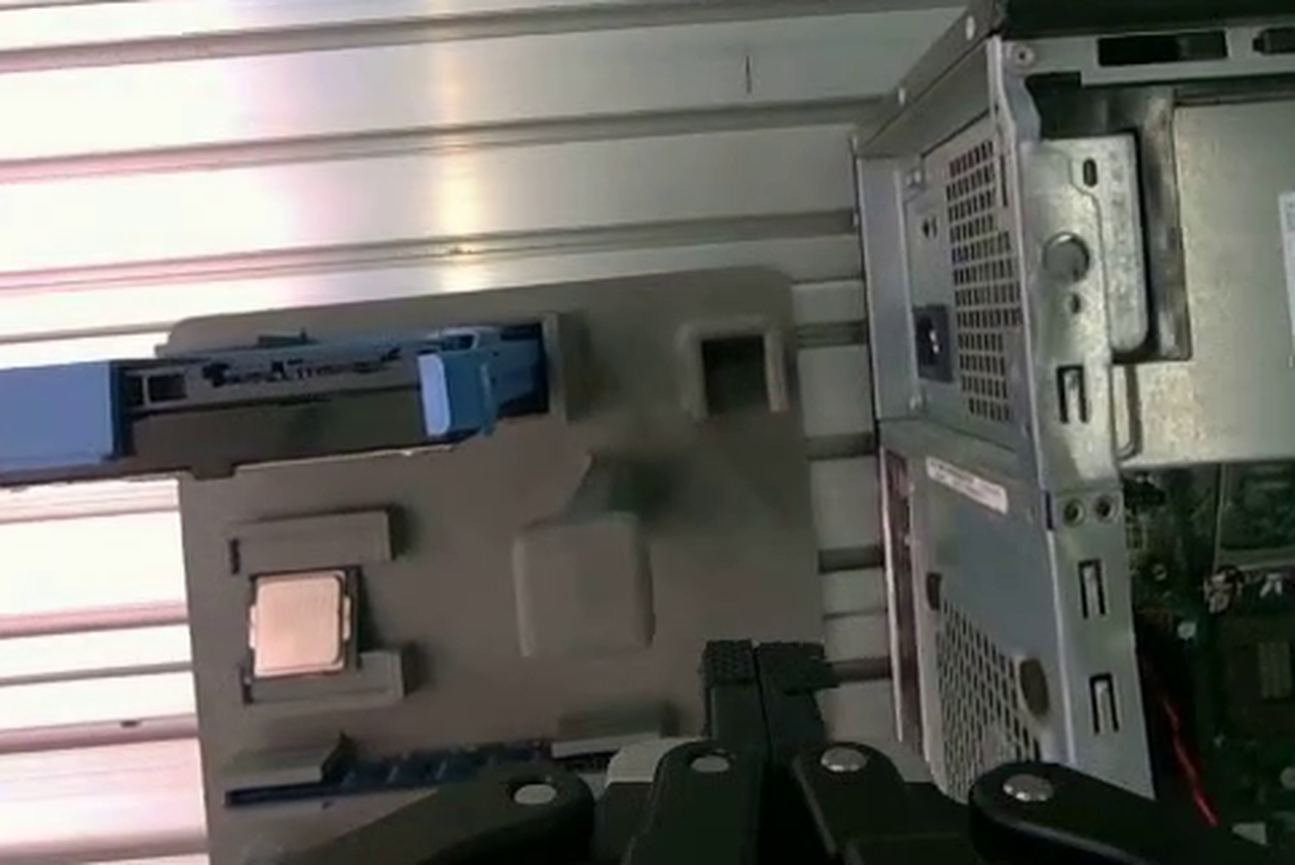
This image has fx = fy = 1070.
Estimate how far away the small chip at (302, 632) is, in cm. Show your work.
True span: about 3.2 cm
Edges: (302, 574), (302, 673)
Span in pixels = 673 - 574 = 99 px
Depth = focal length * true span / span in pixels = 1070 * 3.2 / 99 = 34.6 cm
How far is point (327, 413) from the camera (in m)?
0.221
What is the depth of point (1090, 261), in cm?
20.9
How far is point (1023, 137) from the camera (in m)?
0.210
